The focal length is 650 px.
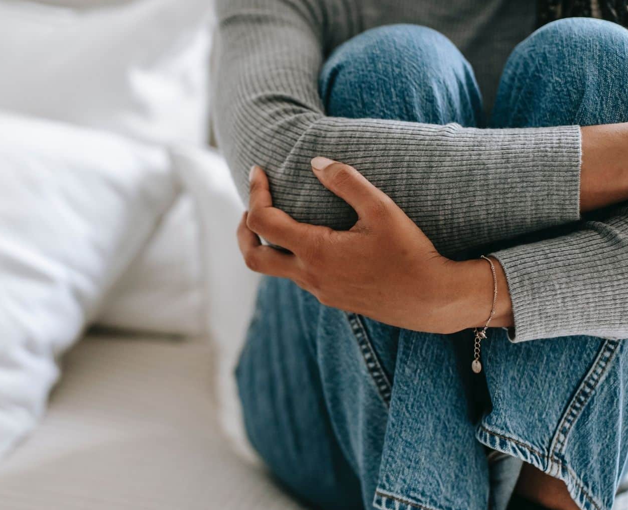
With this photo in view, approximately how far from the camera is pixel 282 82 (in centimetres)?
59

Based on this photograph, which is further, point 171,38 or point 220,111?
point 171,38

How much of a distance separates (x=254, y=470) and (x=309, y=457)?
0.13 meters

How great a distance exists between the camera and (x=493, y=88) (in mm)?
722

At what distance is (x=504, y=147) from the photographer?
0.49 metres

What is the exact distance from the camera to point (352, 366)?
590 millimetres

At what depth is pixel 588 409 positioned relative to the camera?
0.51 meters

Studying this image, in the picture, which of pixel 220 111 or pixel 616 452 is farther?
pixel 220 111

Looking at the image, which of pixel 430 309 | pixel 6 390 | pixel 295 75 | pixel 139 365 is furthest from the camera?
pixel 139 365

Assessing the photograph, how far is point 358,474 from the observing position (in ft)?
2.15

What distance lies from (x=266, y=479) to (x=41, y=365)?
0.32m

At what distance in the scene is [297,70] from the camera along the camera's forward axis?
0.61m

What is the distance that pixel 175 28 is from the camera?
963 millimetres

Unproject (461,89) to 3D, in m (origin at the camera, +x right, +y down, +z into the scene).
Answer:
(0.13, -0.15, 0.58)

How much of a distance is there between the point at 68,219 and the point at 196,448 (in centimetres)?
33

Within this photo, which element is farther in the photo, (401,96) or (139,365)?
(139,365)

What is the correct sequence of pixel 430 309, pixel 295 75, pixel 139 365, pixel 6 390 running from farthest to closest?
pixel 139 365
pixel 6 390
pixel 295 75
pixel 430 309

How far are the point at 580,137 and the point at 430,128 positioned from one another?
111 millimetres

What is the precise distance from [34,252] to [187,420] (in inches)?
11.4

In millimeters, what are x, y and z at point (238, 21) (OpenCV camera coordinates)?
(-77, -239, 663)

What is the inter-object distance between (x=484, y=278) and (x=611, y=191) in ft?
0.38

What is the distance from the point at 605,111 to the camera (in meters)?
0.52

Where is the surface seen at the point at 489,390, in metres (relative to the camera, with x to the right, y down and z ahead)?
(0.14, 0.11, 0.52)
